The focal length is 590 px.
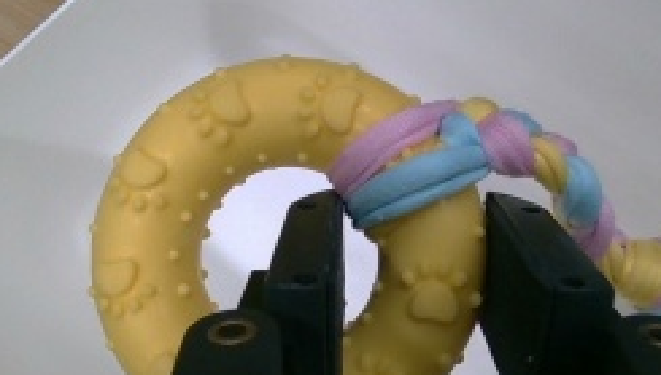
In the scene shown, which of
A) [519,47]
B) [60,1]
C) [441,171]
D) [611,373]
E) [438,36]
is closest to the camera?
[611,373]

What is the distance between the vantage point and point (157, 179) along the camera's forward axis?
9.9 cm

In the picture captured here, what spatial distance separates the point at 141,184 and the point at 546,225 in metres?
0.065

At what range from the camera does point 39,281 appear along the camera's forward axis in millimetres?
231

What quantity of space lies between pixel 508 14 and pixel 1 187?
196 millimetres

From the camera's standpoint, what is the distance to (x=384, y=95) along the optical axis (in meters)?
0.101

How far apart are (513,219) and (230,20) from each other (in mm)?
229

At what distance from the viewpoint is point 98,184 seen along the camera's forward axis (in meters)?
0.273

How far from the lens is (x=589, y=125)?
0.732ft

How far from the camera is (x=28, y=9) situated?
12.69 inches

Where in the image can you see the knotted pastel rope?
[549,174]

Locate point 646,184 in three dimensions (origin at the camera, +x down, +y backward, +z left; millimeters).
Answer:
(-1, -222, -124)

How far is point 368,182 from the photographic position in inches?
3.76

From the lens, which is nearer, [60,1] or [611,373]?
[611,373]

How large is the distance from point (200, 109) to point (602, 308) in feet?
0.227

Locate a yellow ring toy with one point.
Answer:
[200, 209]

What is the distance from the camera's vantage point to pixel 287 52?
29.8 centimetres

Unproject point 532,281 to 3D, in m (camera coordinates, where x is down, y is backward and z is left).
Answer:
(0.012, -0.075, -0.027)

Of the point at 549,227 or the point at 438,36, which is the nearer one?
the point at 549,227
